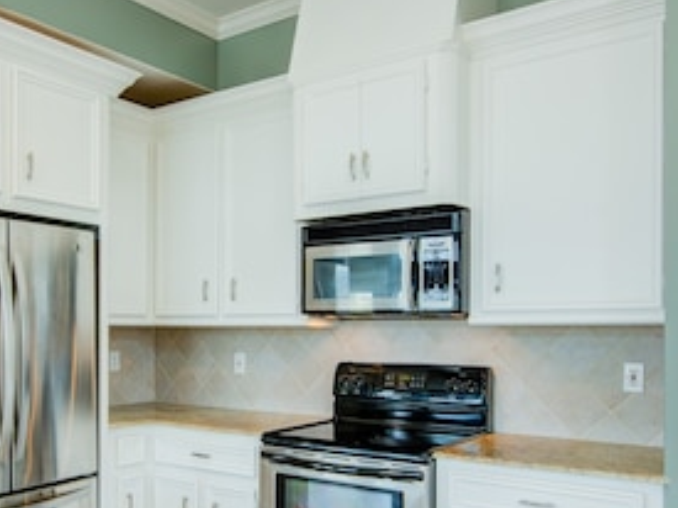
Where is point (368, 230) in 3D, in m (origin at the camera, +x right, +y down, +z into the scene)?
(0.11, -0.08, 3.04)

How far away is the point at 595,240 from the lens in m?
2.72

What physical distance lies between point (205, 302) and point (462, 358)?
4.25 ft

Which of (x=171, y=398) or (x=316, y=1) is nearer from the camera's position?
(x=316, y=1)

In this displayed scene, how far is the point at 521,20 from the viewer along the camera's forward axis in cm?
288

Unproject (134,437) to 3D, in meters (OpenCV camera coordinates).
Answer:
(-0.97, 0.86, 3.25)

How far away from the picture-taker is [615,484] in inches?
90.1

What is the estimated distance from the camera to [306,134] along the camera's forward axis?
126 inches

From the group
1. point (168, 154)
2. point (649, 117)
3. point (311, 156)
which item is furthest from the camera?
point (168, 154)

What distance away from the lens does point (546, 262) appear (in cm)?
279

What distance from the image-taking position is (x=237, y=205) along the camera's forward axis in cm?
358

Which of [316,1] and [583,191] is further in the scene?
[316,1]

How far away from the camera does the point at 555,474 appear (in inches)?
93.7

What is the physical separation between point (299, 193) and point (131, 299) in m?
1.10

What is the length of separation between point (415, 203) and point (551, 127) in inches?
21.5

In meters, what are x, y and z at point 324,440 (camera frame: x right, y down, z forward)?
(-0.07, 0.75, 2.85)

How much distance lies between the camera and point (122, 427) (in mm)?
3186

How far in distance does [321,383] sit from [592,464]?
152 cm

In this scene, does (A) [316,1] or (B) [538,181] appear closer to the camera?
(B) [538,181]

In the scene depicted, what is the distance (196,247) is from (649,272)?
2087mm

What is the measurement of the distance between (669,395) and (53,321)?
2194 mm

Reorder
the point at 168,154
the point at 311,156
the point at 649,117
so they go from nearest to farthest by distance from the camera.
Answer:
the point at 649,117 → the point at 311,156 → the point at 168,154

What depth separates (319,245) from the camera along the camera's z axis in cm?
315
